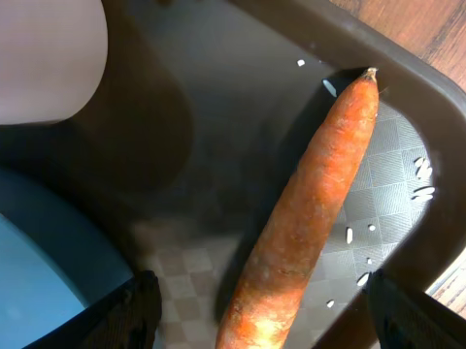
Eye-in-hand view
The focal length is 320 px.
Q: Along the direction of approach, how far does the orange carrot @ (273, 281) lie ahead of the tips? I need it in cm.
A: 1.3 cm.
